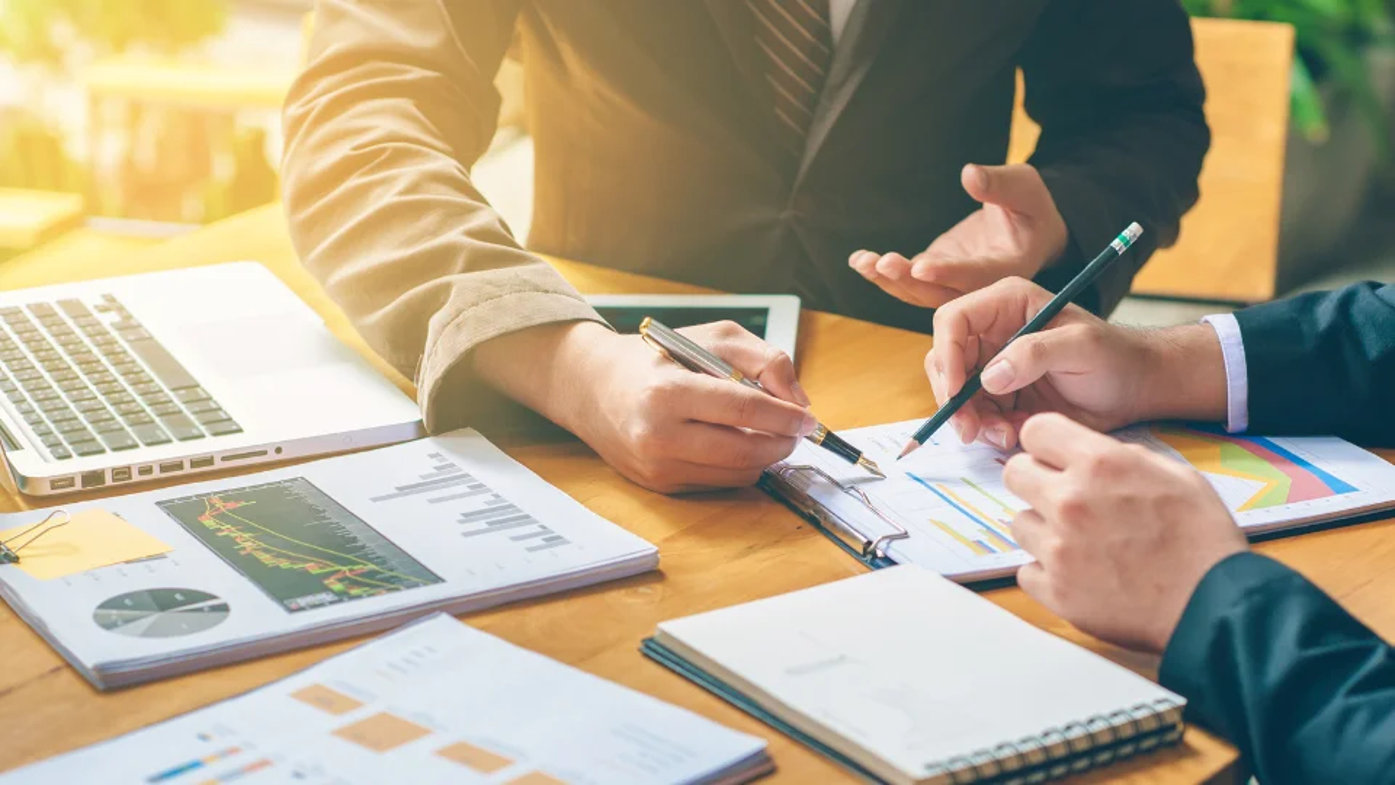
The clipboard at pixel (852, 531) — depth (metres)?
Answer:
1.039 metres.
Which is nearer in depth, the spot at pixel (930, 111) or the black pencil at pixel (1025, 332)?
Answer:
The black pencil at pixel (1025, 332).
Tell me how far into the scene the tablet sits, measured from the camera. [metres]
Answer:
1.311 metres.
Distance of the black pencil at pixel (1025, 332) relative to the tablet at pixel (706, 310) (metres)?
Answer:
0.230 metres.
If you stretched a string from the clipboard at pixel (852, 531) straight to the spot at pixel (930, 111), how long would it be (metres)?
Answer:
0.531 metres.
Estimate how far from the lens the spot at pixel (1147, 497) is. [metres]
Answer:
0.954 metres.
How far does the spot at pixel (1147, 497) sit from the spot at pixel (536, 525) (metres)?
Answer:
0.291 metres.
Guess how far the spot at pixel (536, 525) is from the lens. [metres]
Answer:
1.040 metres.
